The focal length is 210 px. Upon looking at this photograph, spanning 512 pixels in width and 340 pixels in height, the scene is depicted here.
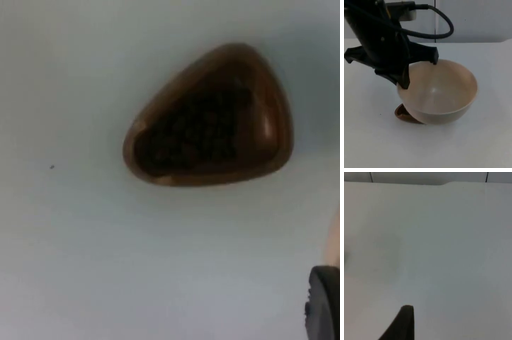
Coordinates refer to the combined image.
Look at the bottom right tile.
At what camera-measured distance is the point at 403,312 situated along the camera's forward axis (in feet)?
0.341

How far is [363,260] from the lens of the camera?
20.26 inches

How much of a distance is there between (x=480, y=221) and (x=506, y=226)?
6.7 centimetres

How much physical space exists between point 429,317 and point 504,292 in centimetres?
16.3

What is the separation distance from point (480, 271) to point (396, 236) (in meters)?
0.237

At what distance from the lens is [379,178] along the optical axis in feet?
2.505

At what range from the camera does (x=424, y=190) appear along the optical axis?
710mm

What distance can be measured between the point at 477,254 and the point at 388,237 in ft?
0.772

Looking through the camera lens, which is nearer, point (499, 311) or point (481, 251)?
point (499, 311)

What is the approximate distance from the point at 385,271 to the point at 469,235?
234mm

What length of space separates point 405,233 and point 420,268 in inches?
5.03

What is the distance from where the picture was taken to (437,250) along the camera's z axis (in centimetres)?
52.8

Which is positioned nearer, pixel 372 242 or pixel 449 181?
pixel 372 242

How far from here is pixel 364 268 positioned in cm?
49.8

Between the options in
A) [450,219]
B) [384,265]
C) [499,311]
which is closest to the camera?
[499,311]

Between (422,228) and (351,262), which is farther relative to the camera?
(422,228)

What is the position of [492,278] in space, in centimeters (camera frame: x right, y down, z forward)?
(14.1, 4.9, 46.9)

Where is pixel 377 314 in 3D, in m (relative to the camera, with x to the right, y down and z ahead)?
(-0.099, 0.116, 0.419)

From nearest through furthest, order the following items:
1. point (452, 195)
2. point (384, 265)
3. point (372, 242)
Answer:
point (384, 265)
point (372, 242)
point (452, 195)

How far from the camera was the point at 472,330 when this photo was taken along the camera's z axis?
1.288 feet

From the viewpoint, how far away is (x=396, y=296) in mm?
445

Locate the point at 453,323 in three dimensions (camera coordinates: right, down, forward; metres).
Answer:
(0.049, 0.128, 0.403)

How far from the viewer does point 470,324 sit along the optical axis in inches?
15.76
